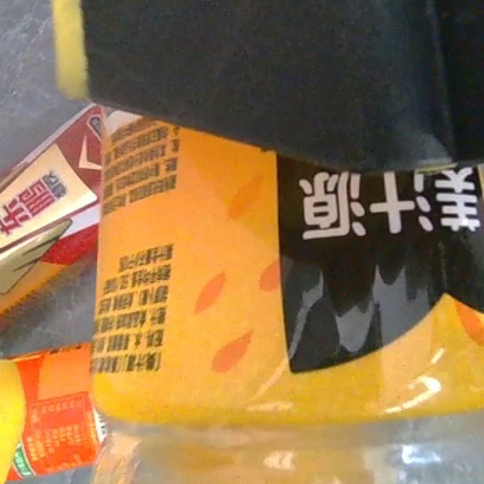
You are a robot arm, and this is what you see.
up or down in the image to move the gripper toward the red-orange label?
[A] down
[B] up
A
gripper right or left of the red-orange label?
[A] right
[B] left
A
